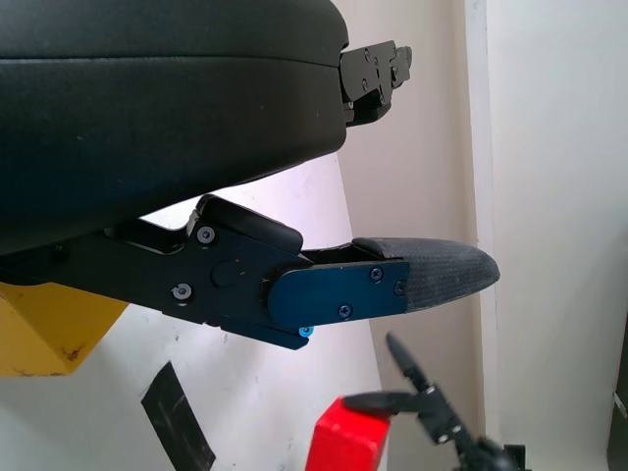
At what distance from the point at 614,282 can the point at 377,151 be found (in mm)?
392

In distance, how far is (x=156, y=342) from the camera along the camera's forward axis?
20.4 cm

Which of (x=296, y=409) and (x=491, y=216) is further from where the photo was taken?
(x=491, y=216)

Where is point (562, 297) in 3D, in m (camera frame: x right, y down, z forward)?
(0.380, 0.100, 0.581)

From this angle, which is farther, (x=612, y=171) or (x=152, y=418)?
(x=612, y=171)

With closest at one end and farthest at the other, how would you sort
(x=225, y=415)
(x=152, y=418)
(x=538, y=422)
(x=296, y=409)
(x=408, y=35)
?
(x=152, y=418) < (x=225, y=415) < (x=296, y=409) < (x=408, y=35) < (x=538, y=422)

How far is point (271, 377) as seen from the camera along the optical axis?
33.1cm

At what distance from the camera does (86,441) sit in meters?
0.160

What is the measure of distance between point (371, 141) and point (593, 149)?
28.7 centimetres

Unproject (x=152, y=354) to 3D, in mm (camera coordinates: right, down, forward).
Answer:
(-84, 64, 200)

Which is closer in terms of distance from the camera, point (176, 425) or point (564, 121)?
point (176, 425)

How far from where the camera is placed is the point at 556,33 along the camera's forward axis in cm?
45.7

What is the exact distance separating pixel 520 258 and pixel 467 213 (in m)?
0.107

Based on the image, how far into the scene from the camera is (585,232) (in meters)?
0.536

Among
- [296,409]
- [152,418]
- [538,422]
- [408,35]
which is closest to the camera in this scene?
[152,418]

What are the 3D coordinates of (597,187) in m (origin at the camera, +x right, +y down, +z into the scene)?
(0.379, -0.059, 0.509)

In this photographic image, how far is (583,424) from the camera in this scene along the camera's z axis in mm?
661

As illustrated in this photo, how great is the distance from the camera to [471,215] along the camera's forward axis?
0.560 metres

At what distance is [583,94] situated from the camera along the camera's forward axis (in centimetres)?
47.3

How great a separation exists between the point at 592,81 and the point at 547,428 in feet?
1.917

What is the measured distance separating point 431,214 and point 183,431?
46.7cm

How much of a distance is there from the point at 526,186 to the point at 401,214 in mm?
176

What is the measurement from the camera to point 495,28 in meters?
0.468
